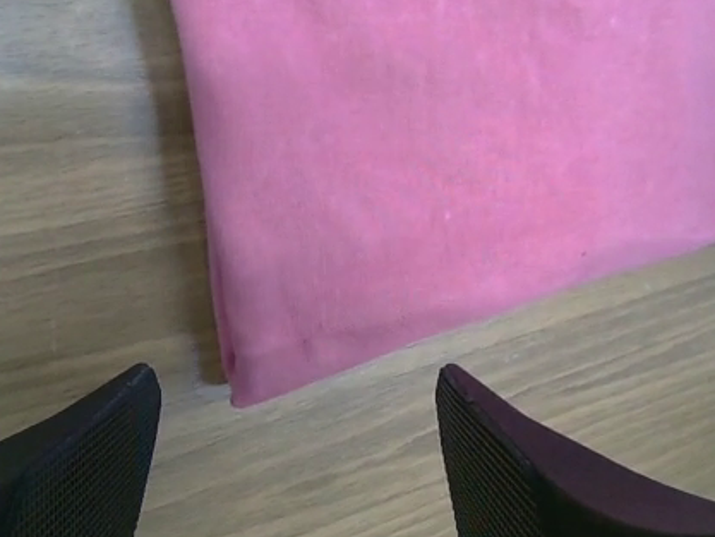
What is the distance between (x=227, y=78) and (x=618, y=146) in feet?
0.484

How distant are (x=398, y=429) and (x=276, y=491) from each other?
0.046 meters

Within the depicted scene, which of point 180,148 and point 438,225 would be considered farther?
point 438,225

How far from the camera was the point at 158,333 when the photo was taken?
0.584ft

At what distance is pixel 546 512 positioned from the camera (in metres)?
0.078

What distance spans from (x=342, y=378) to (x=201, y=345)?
0.048 metres

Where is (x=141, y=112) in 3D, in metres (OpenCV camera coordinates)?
(-0.054, -0.039, 0.165)

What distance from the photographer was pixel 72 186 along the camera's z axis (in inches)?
6.31

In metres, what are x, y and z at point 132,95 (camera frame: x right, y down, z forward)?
(-0.055, -0.042, 0.163)

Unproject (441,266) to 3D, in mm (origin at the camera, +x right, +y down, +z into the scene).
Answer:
(27, 0, 217)

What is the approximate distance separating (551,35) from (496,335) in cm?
10.1

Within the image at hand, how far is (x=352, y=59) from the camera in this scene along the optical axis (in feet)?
0.621

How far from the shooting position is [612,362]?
0.270 m

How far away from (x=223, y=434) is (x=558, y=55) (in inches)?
6.32

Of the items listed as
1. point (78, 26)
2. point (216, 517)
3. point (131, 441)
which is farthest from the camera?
point (216, 517)

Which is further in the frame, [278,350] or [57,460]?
[278,350]

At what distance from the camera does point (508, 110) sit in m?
0.219

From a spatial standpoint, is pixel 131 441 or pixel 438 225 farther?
pixel 438 225

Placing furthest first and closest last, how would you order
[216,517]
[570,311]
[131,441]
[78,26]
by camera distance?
[570,311] > [216,517] > [78,26] > [131,441]

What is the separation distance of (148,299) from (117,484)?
0.067 metres

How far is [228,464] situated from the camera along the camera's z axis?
196 millimetres

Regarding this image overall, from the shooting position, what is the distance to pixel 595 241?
0.245m

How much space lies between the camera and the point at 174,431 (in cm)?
18.5
